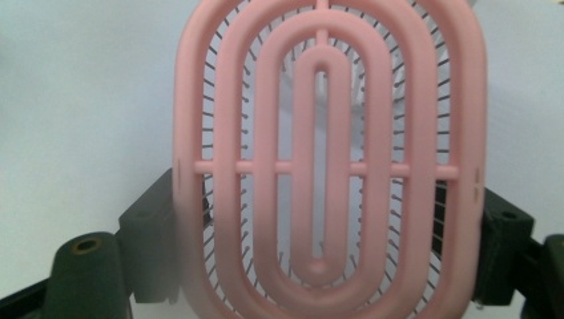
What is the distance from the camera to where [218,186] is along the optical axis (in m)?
0.071

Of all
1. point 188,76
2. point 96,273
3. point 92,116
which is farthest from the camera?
point 92,116

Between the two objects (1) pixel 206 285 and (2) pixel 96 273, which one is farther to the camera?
(1) pixel 206 285

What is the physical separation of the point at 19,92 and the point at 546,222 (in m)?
0.410

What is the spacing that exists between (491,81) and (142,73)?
0.273 metres

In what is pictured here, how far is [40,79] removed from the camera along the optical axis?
0.863 ft

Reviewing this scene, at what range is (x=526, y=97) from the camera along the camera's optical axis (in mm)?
194

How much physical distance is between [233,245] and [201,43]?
5.2 centimetres

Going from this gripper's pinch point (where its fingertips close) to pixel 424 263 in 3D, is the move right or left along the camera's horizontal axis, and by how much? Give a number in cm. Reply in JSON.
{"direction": "right", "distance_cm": 2.5}

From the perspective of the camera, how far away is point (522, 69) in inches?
8.01

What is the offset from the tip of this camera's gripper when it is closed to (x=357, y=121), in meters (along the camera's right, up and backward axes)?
(0.044, 0.033, -0.092)

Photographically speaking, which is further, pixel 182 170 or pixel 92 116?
pixel 92 116

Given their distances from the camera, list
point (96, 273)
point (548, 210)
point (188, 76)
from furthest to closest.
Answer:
1. point (548, 210)
2. point (188, 76)
3. point (96, 273)

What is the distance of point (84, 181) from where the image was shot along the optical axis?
0.699 feet

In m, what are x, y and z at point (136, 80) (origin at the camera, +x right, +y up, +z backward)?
(-0.125, 0.068, -0.247)

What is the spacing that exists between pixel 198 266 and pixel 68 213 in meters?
0.185

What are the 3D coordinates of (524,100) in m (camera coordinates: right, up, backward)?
(0.164, 0.040, -0.193)

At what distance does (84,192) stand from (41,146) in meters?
0.064

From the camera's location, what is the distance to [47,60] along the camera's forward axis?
0.894ft

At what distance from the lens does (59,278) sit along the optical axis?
0.052 metres

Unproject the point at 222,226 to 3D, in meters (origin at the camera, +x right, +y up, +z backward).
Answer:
(-0.014, -0.017, -0.071)

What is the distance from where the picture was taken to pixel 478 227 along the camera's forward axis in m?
0.067

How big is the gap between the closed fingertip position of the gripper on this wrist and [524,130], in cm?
16.7

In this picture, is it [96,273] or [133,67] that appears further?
[133,67]

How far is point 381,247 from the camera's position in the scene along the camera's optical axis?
0.223ft

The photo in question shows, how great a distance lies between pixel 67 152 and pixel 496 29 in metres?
0.347

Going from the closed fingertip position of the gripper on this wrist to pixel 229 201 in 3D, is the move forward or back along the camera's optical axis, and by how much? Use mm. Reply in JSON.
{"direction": "back", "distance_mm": 41}
